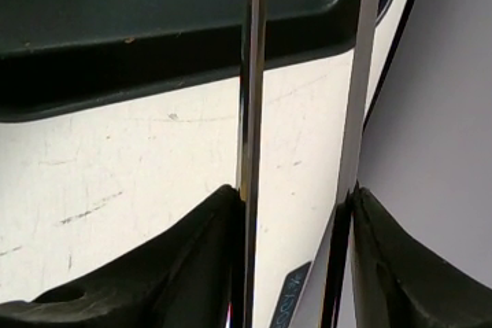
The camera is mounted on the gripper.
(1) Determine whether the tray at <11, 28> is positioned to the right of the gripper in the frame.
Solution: No.
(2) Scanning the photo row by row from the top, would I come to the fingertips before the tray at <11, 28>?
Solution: No.
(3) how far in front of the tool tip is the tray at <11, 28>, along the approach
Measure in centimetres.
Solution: ~7.1 cm.
